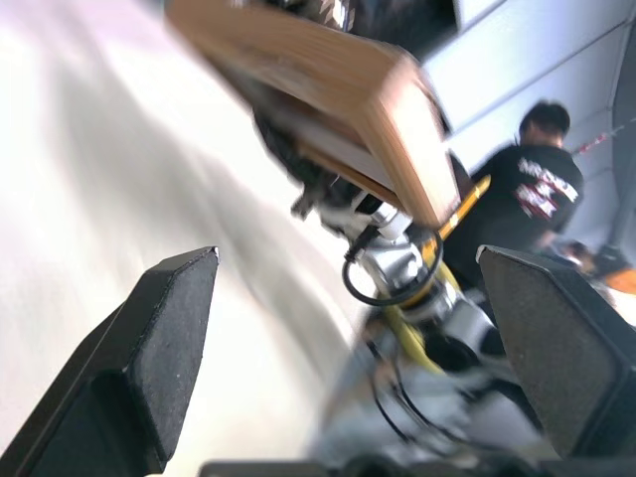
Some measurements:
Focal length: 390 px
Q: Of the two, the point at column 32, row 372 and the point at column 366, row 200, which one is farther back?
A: the point at column 366, row 200
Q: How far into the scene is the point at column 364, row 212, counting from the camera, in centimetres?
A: 30.3 cm
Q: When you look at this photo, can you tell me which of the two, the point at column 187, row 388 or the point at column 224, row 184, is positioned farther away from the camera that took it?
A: the point at column 224, row 184
